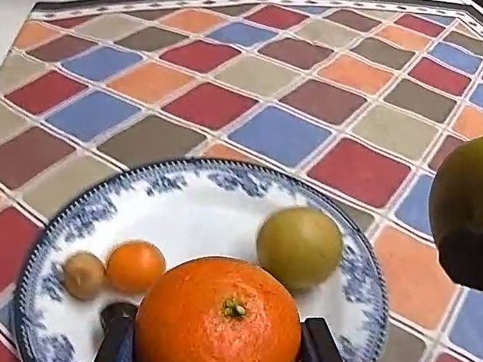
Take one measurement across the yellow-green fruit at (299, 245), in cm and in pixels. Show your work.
Actual span ≈ 4.8 cm
Opposite edges: (268, 217), (332, 274)
Span in the image = √((332 - 268)² + (274 - 217)²) = 86 px
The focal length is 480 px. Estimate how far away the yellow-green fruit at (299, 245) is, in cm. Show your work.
Distance = focal length × actual span / span in the image = 480 × 4.8 / 86 = 26.8 cm
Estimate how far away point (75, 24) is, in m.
0.579
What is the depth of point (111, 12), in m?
0.603
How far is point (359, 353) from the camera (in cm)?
24.0
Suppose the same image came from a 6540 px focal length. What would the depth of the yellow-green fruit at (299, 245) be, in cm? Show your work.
Distance = focal length × actual span / span in the image = 6540 × 4.8 / 86 = 365.0 cm
